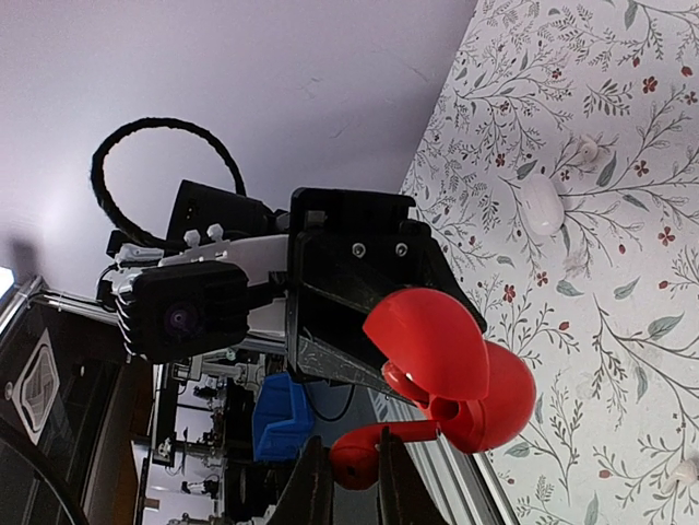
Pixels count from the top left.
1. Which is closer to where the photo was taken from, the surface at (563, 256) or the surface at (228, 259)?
The surface at (228, 259)
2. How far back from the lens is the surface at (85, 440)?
Approximately 334.7cm
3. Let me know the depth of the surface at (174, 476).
Approximately 295.9cm
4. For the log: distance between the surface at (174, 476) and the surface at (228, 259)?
Approximately 388.8cm
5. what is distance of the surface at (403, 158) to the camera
Approximately 71.2cm
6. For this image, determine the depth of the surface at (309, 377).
Approximately 17.3cm
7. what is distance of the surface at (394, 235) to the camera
Approximately 16.9cm
